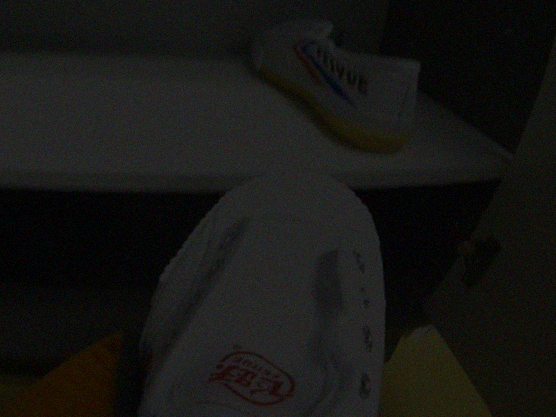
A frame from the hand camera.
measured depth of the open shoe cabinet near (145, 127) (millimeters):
300
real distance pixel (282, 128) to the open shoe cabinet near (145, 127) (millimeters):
103
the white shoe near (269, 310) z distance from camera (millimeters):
127
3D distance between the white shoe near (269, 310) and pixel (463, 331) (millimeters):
338
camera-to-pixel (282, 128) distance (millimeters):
337
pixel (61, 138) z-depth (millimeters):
262
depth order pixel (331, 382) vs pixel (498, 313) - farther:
pixel (498, 313)
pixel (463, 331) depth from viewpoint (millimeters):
390
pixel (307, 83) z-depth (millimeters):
357
